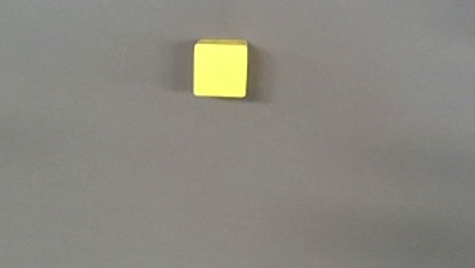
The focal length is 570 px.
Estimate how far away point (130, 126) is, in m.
0.60
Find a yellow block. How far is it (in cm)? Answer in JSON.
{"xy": [221, 60], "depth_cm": 52.8}
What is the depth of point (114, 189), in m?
0.61
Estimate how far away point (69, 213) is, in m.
0.62
